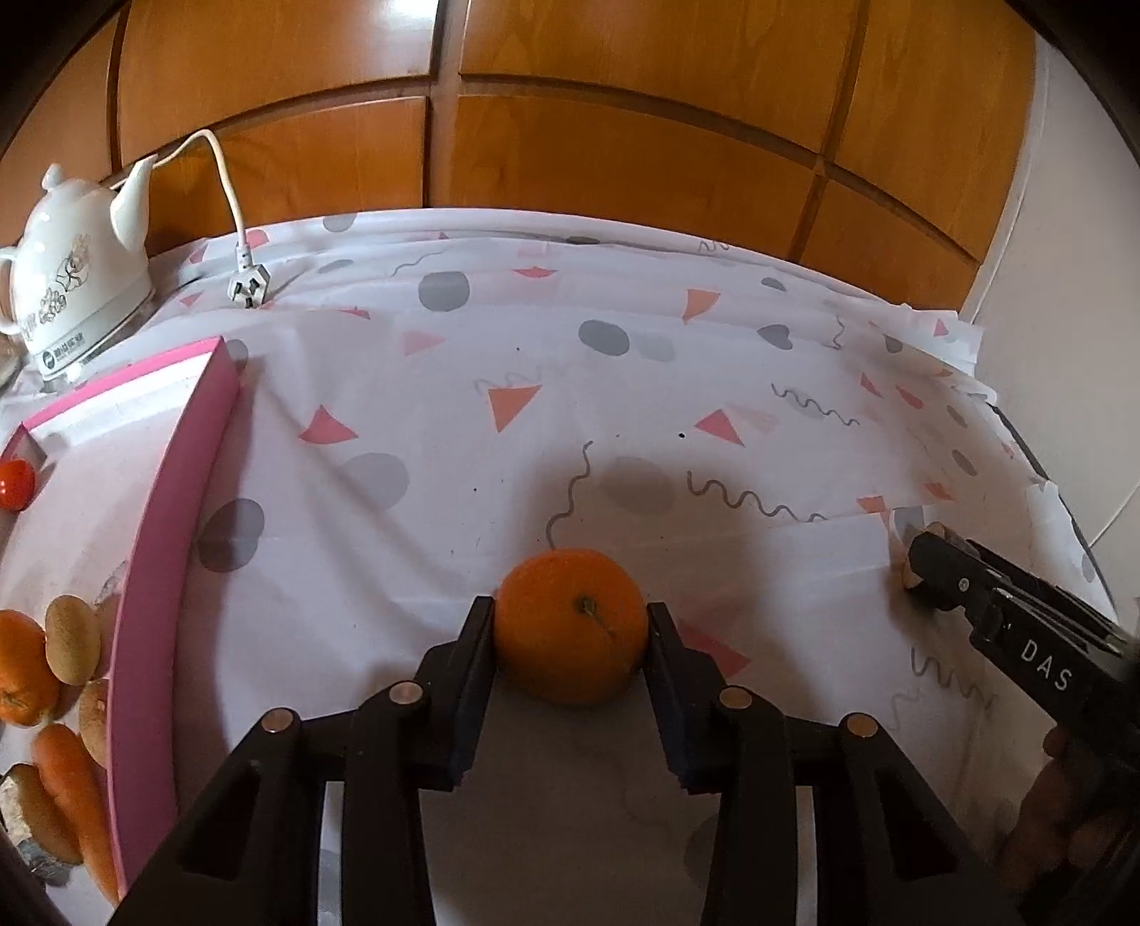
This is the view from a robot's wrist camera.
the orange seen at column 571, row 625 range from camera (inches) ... 3.7
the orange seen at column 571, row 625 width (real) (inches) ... 1.5
